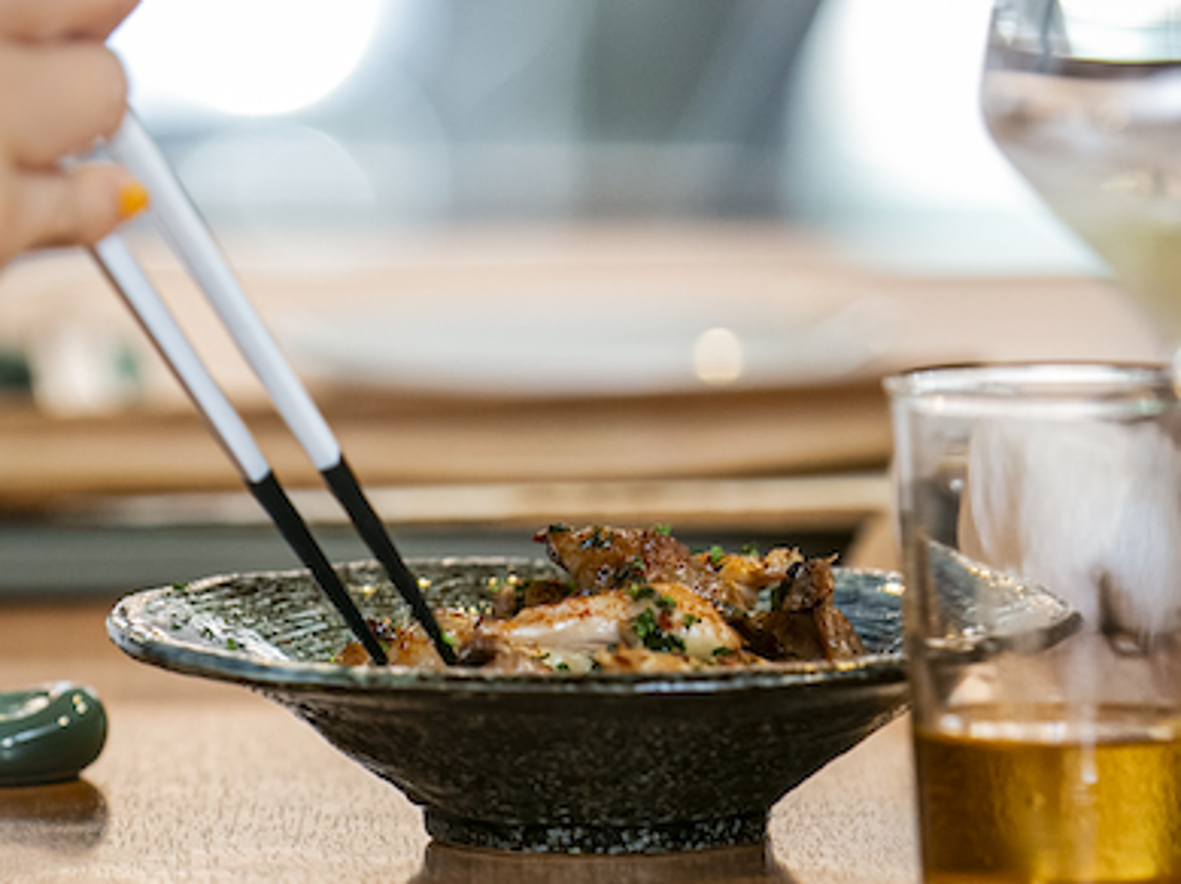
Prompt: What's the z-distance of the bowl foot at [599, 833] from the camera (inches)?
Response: The depth is 31.0 inches.

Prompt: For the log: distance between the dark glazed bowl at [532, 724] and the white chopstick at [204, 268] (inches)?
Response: That's roughly 4.1 inches.

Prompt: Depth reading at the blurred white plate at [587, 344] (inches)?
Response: About 64.8 inches.

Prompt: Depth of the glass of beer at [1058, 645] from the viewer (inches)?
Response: Somewhere near 28.4 inches.

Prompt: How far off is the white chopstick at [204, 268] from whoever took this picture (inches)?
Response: I'd say 28.9 inches.

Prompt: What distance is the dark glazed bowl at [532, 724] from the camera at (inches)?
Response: The dark glazed bowl at [532, 724] sits about 29.5 inches away.

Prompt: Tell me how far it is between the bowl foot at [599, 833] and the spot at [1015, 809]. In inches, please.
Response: About 3.8 inches apart.

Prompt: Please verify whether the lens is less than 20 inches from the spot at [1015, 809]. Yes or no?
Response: no

